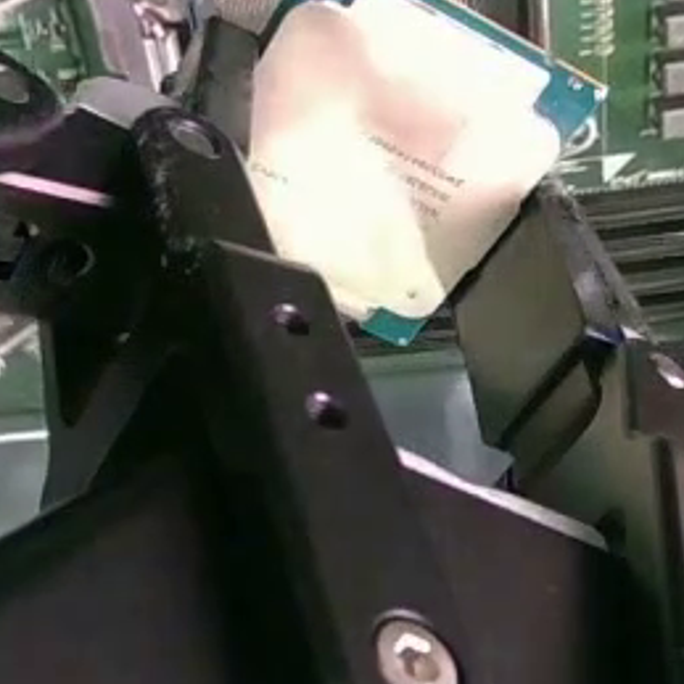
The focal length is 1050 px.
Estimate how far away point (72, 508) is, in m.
0.071
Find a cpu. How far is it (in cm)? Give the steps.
Position in the image: (392, 157)
Edges: (254, 75), (508, 221)
Size in the image = √((508 − 254)² + (221 − 75)²) = 293 px
Real size ≈ 4.3 cm
Depth = focal length × real size ÷ size in the image = 1050 × 4.3 ÷ 293 = 15.4 cm
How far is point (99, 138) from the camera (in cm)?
11.6
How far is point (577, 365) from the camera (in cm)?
12.6
